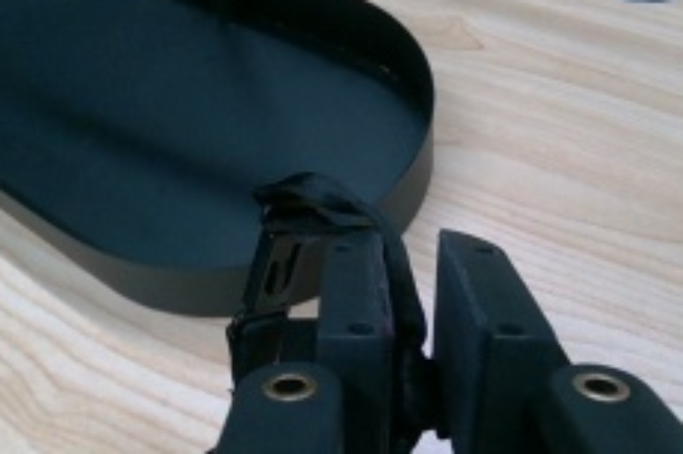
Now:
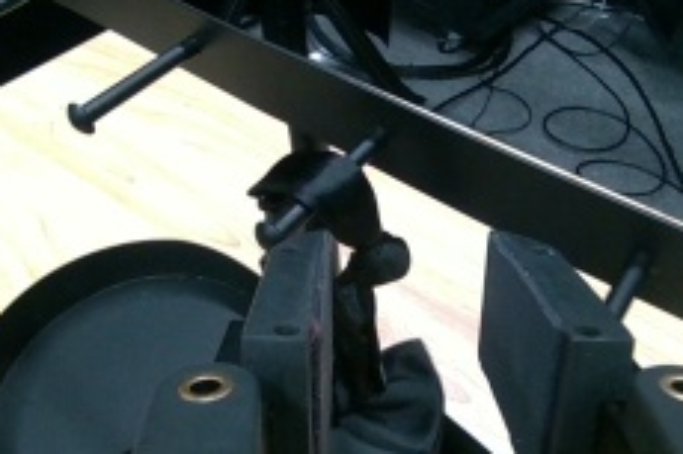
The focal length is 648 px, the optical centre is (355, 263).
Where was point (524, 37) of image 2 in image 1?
out of view
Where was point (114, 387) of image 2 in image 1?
[12, 52]
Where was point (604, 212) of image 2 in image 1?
moved
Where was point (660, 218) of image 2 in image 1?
out of view
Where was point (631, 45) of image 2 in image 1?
out of view
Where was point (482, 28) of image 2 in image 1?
out of view
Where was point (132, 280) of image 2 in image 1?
out of view
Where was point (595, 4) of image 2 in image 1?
out of view
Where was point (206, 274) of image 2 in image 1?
out of view
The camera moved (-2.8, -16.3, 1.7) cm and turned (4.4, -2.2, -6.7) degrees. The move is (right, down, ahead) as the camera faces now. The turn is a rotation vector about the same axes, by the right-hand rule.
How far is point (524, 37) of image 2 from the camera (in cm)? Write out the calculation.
In image 1: out of view, so can't triangulate
Depth ≈ 172.1 cm
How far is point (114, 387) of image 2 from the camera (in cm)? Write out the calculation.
In image 1: (12, 52)
Lens distortion: small
Corrected for the turn = (12, 52) rotated by (-4.4, 2.2, 6.7) degrees = (74, 74)
Disparity in y = 74 - 387 = -313 px
Pixels from centre = 74 - 263 = -189 px
Depth = (focal length · move down - pixels from centre · move ahead) / disparity = (648 · (-16.3) - (-189) · 1.7) / (-313) = (-10562.4 - (-321.3)) / (-313) = -10241.1 / (-313) = 32.7 cm
